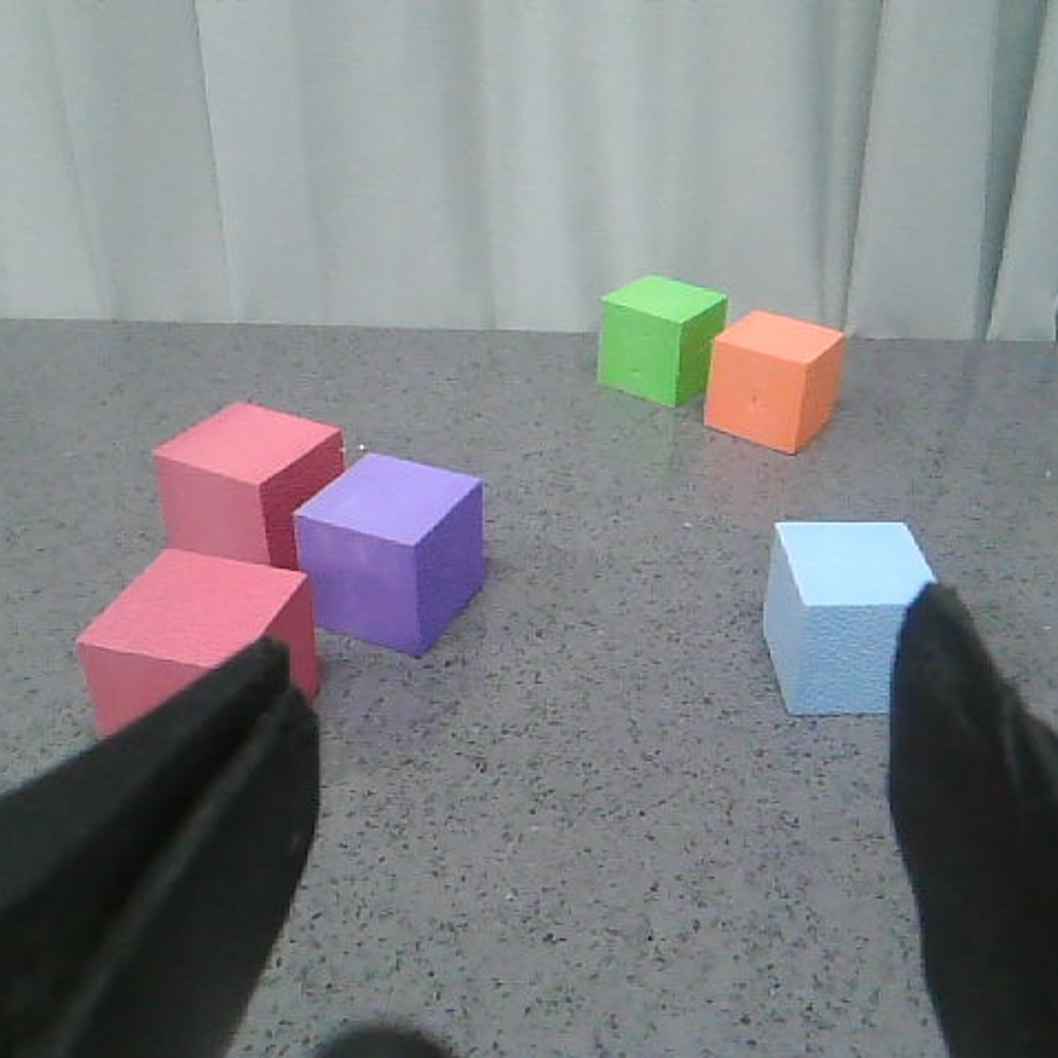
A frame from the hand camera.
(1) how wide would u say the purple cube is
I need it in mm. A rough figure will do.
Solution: 92
